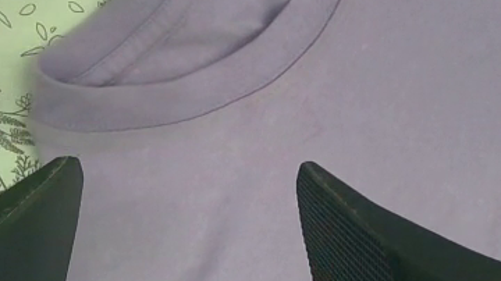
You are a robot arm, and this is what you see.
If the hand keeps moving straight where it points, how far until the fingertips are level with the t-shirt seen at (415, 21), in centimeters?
10.8 centimeters
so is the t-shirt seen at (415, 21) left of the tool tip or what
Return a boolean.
false
